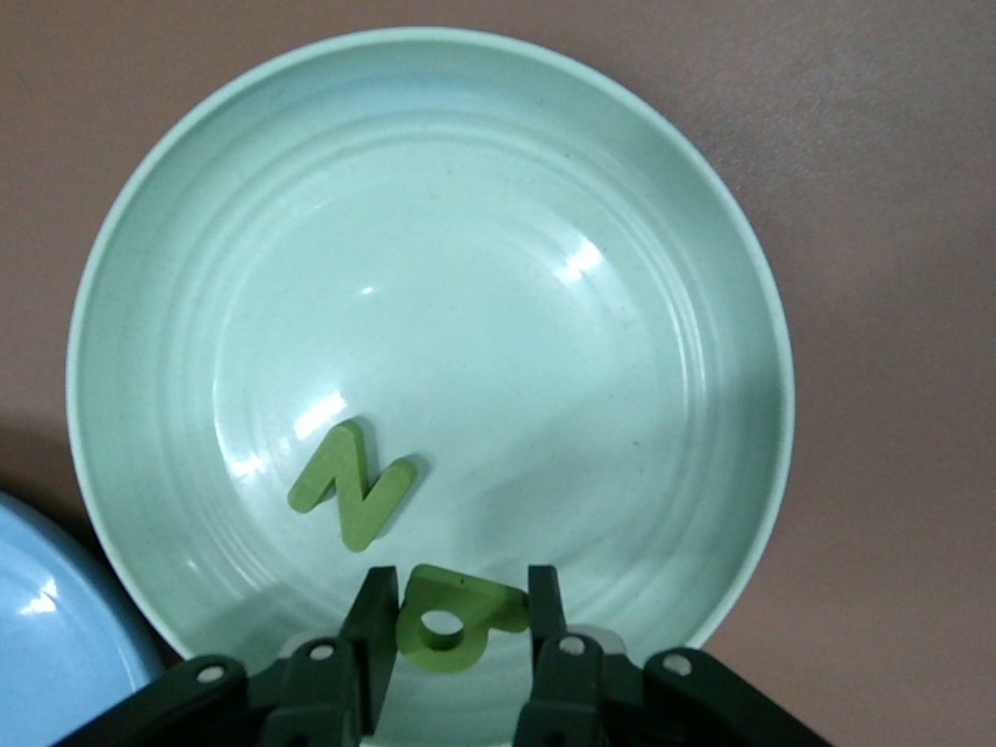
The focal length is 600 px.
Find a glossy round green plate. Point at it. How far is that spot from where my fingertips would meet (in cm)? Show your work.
Where the fingertips would meet: at (461, 595), depth ≈ 16.4 cm
Glossy round green plate: at (433, 237), depth ≈ 17.8 cm
Ahead = object depth - fingertip depth = 17.8 - 16.4 = 1.4 cm
Right of the fingertips ≈ -0.9 cm
Down from the fingertips ≈ -10.1 cm
Total distance = √(ahead² + right² + down²) = √(1.4² + (-0.9)² + (-10.1)²) = 10.2 cm
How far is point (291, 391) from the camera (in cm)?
18.6
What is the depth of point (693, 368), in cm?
17.0
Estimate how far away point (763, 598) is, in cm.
18.6
